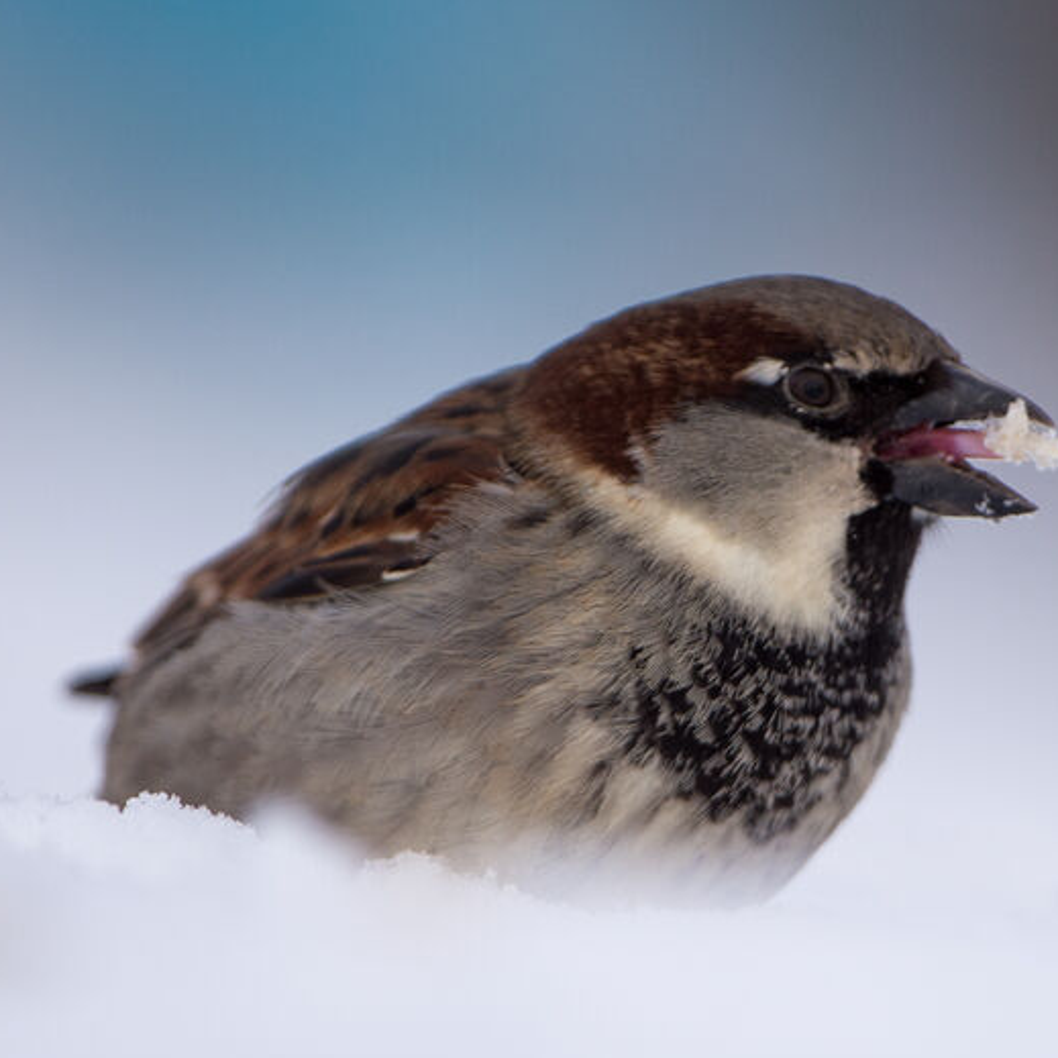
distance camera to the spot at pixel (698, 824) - 21.1 cm.
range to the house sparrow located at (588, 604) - 21.4 cm.
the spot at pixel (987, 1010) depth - 17.4 cm.
